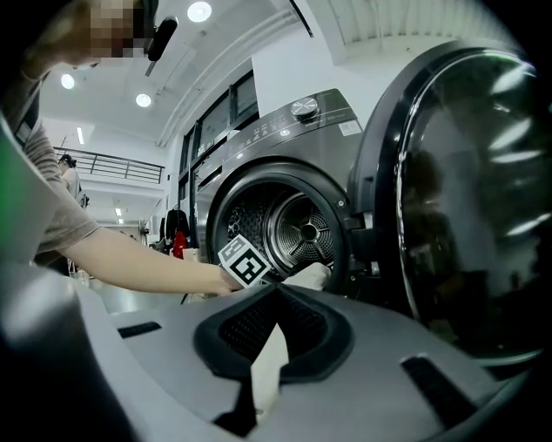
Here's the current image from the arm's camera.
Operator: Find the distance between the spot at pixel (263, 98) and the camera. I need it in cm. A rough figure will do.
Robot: 147 cm from the camera.
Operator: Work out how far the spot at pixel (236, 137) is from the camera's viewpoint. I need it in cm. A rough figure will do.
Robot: Somewhere near 37 cm.
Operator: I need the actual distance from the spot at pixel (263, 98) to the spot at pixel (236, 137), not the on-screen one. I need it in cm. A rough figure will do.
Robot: I get 186 cm.
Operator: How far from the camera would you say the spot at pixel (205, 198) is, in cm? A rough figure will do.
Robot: The camera is 44 cm from the spot at pixel (205, 198).
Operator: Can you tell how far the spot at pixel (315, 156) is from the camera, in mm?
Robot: Roughly 246 mm from the viewpoint.
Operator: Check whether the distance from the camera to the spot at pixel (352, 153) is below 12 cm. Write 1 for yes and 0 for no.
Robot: 0
